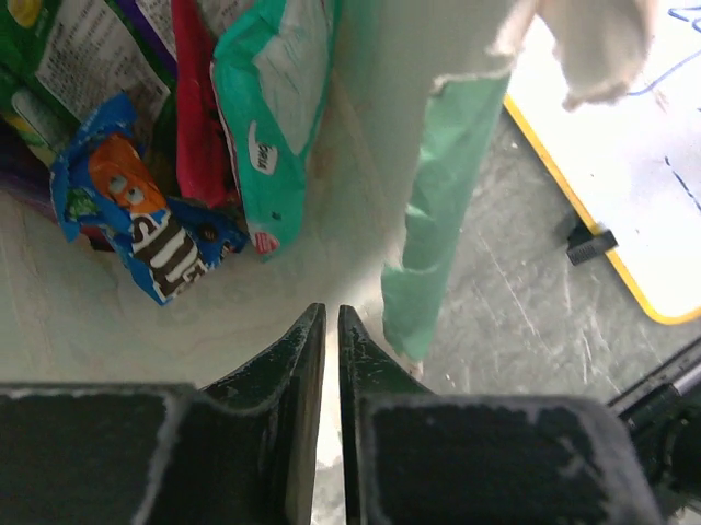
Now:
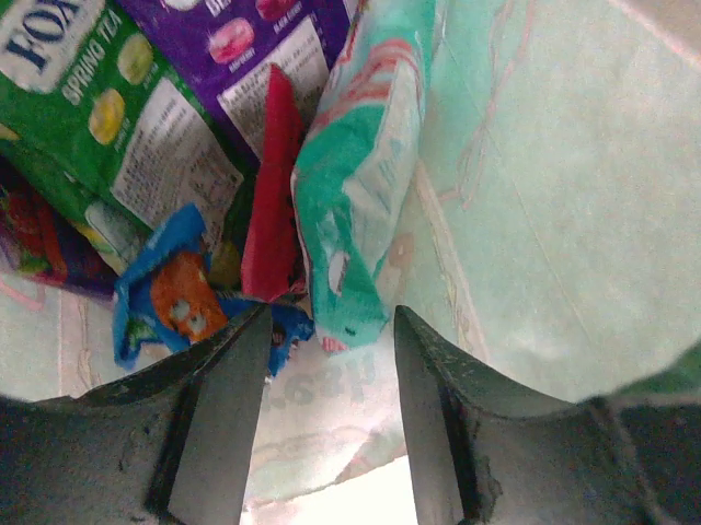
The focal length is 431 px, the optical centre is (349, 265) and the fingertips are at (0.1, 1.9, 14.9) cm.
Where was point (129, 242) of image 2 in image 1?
[59, 137]
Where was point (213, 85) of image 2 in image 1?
out of view
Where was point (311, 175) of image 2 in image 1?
[225, 59]
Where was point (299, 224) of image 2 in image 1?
[219, 102]
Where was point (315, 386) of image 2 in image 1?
[252, 288]
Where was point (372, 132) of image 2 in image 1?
[277, 18]
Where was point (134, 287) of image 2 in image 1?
[71, 162]
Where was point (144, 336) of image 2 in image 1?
[84, 210]
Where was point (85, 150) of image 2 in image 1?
[6, 30]
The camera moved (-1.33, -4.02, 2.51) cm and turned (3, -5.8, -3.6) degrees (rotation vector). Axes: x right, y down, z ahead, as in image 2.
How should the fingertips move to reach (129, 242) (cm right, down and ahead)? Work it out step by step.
Same point in image 1: (59, 137)
Lens distortion: small
With the camera's turn undone = (59, 137) rotated by (-3, 5.8, 3.6) degrees = (129, 153)
Parallax in y = 153 − 242 = -89 px
Pixels from centre = 153 − 265 = -112 px
Depth = (focal length × move down − pixels from centre × move ahead) / parallax = (431 × (-4.02) − (-112) × 2.51) / (-89) = (-1732.62 − (-281.12)) / (-89) = -1451.5 / (-89) = 16.3 cm
Right of the camera = (x − centre x) × depth / focal length = (129 − 349) × 16.3 / 431 = -8.3 cm
Down from the camera = (y − centre y) × depth / focal length = (242 − 265) × 16.3 / 431 = -0.9 cm
Offset = (right, down, depth) − fingertips = (-8.3, -0.9, 16.3) − (0.1, 1.9, 14.9) = (-8.4, -2.8, 1.4) cm
Would closing now pinch that exact spot? no
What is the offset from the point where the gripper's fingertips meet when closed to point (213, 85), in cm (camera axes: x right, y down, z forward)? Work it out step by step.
Same point in image 1: out of view, so can't triangulate
Depth ≈ 16.0 cm
Right of the camera = (x − centre x) × depth / focal length = (213 − 349) × 16.0 / 431 = -5.0 cm
Down from the camera = (y − centre y) × depth / focal length = (85 − 265) × 16.0 / 431 = -6.7 cm
Offset = (right, down, depth) − fingertips = (-5.0, -6.7, 16.0) − (0.1, 1.9, 14.9) = (-5.1, -8.6, 1.1) cm
Would closing now pinch that exact spot? no
